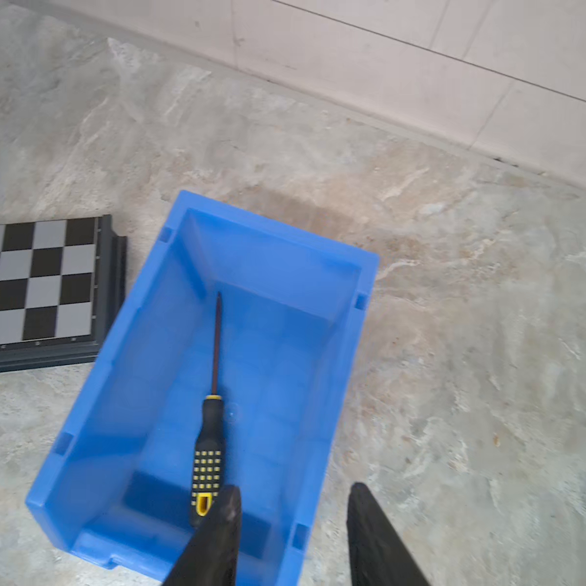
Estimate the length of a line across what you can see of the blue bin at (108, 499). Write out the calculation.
Physical span: about 15.2 cm
Edges: (95, 362), (331, 441)
Span in pixels = sqrt((331 - 95)^2 + (441 - 362)^2) = 249 px
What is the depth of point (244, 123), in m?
0.418
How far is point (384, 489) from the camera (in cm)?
28.5
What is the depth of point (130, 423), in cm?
25.0
